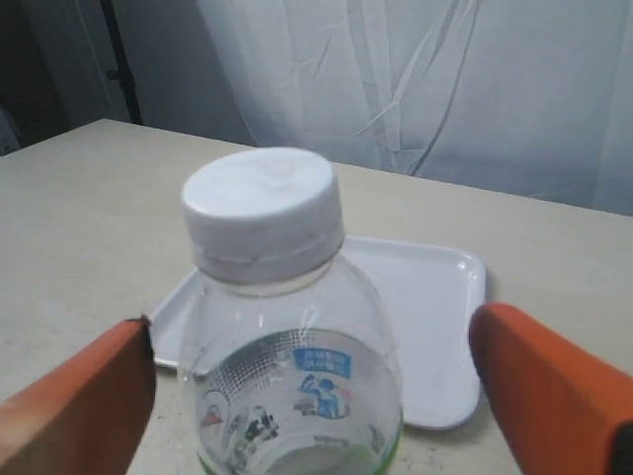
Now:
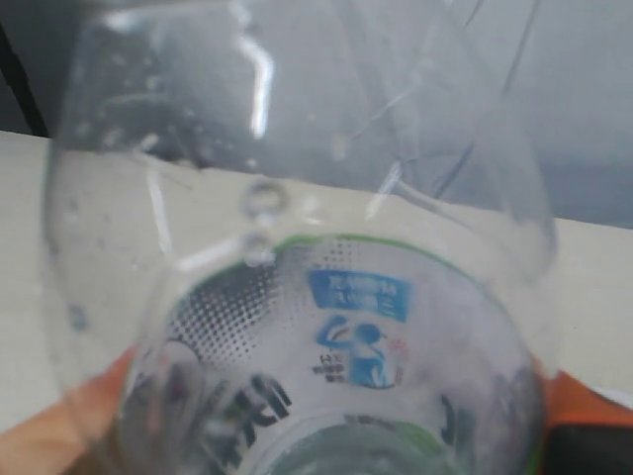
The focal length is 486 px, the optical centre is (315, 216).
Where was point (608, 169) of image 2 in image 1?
[508, 162]
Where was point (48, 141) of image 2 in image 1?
[153, 129]
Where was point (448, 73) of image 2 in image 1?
[414, 98]
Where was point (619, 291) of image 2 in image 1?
[485, 219]
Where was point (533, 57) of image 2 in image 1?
[463, 92]
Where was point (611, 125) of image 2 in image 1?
[507, 134]
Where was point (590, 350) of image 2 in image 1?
[458, 241]
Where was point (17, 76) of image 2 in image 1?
[128, 84]
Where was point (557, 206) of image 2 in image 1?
[481, 186]
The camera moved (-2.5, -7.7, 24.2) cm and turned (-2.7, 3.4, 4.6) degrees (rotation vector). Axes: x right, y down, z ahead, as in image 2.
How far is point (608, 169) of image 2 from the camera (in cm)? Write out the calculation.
In image 1: (508, 162)
Lens distortion: small
With the camera's turn undone = (508, 162) rotated by (2.7, -3.4, -4.6) degrees = (471, 126)
Disparity in x = 471 - 608 = -137 px
Pixels from centre = 471 - 315 = 156 px
Depth = (focal length × move right - pixels from centre × move ahead) / disparity = (486 × (-2.5) - 156 × 24.2) / (-137) = (-1215 - 3775.2) / (-137) = -4990.2 / (-137) = 36.4 cm
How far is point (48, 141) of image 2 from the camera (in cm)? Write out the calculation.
In image 1: (153, 129)
Lens distortion: small
With the camera's turn undone = (153, 129) rotated by (2.7, -3.4, -4.6) degrees = (111, 118)
Disparity in x = 111 - 48 = 63 px
Pixels from centre = 111 - 315 = -204 px
Depth = (focal length × move right - pixels from centre × move ahead) / disparity = (486 × (-2.5) - (-204) × 24.2) / 63 = (-1215 - (-4936.8)) / 63 = 3721.8 / 63 = 59.1 cm
